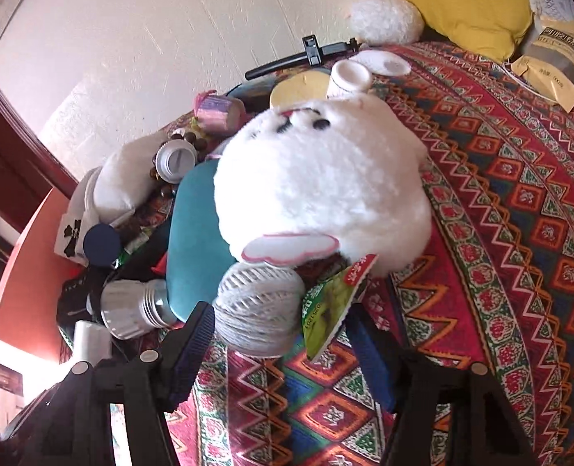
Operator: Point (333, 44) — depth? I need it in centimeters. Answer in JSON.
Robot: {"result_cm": 44.3}
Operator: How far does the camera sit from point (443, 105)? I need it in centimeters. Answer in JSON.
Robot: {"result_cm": 25.6}
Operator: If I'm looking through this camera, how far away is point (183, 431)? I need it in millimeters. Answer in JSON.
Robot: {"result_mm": 145}
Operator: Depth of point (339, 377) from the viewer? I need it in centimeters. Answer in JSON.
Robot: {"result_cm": 14.5}
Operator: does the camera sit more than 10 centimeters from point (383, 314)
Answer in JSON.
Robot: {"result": true}
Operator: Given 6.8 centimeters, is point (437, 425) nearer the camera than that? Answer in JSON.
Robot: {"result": false}
